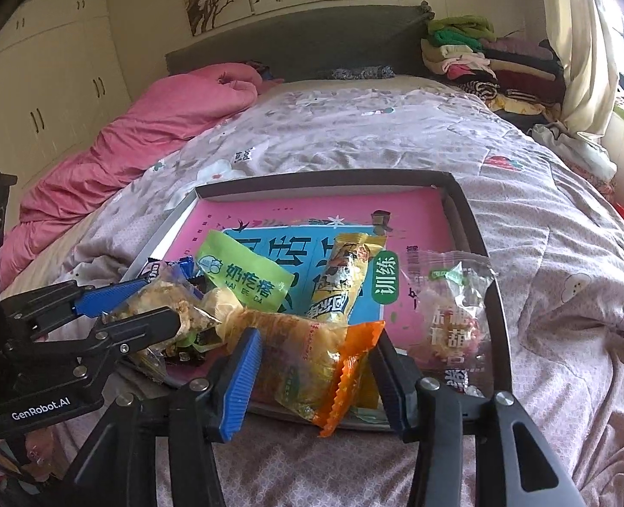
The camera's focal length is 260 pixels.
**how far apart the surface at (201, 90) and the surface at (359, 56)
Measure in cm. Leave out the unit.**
136.9

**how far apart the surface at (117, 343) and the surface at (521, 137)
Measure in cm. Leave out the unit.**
71.2

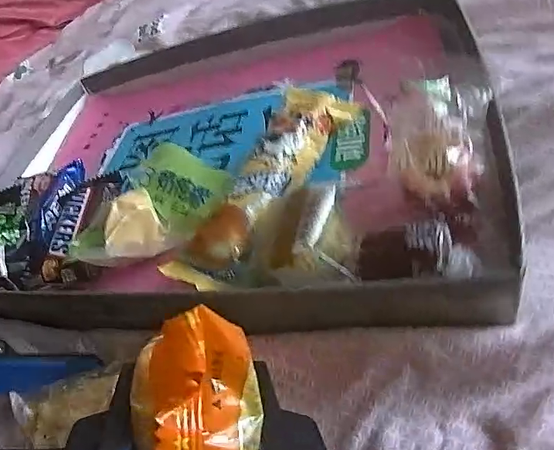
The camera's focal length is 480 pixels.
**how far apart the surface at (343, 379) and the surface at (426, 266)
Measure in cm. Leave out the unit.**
4.5

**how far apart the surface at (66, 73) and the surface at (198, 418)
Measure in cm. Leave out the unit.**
47.8

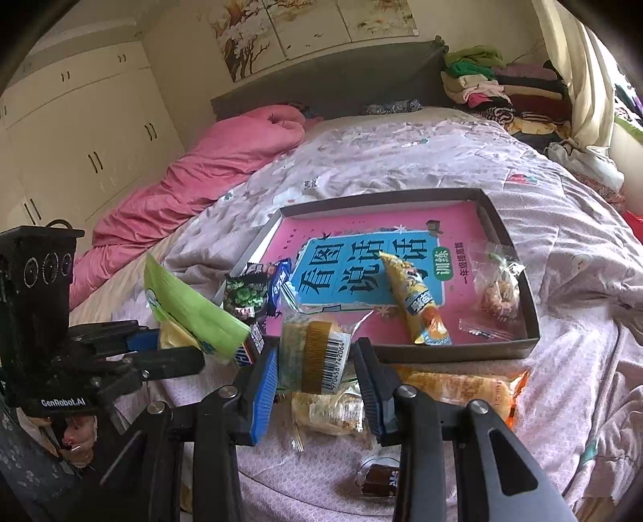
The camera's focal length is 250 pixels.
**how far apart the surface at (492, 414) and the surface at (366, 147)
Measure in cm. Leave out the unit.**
72.5

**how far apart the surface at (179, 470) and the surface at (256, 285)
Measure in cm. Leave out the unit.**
18.1

